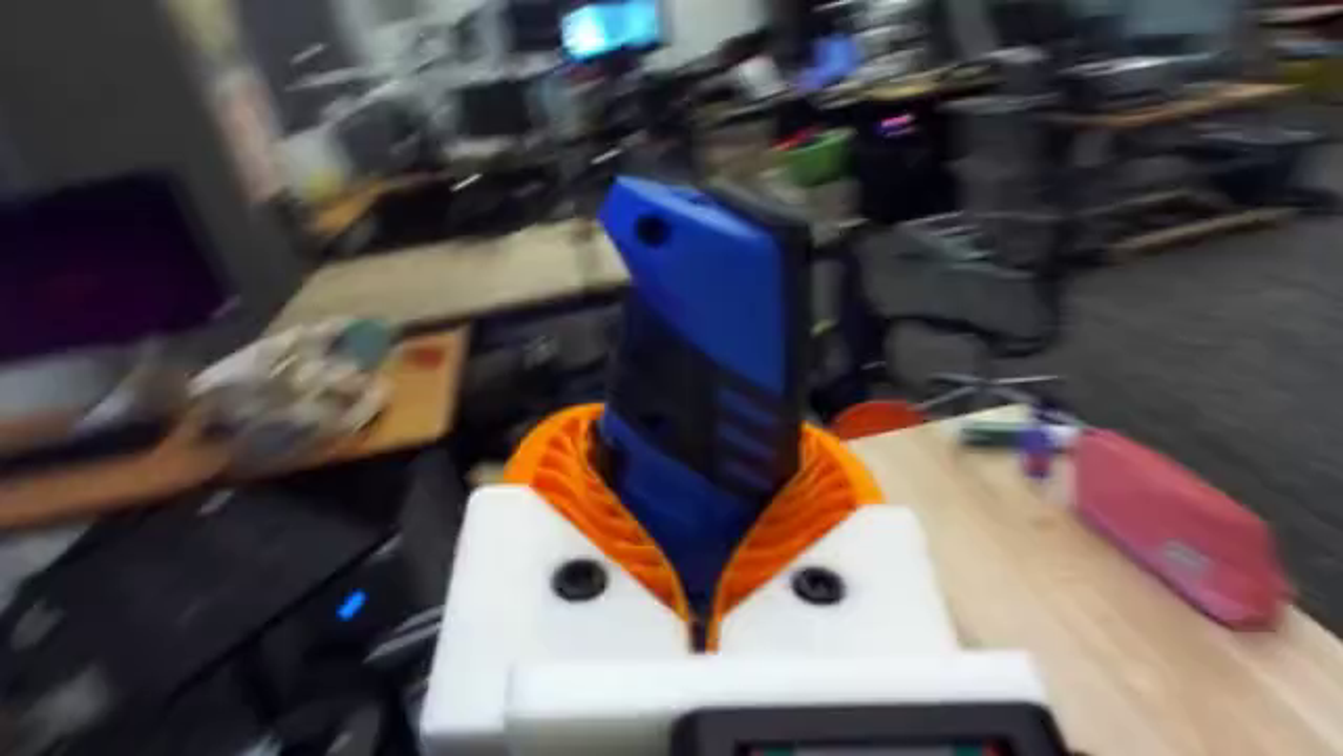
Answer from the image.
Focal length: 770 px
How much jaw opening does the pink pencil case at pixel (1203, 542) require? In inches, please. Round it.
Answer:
4
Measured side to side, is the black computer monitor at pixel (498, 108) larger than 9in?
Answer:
Yes.
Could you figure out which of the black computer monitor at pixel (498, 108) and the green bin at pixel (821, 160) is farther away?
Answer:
black computer monitor
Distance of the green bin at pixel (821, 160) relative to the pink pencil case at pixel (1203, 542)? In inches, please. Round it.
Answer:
65
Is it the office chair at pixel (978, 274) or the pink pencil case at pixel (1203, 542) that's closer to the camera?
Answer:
pink pencil case
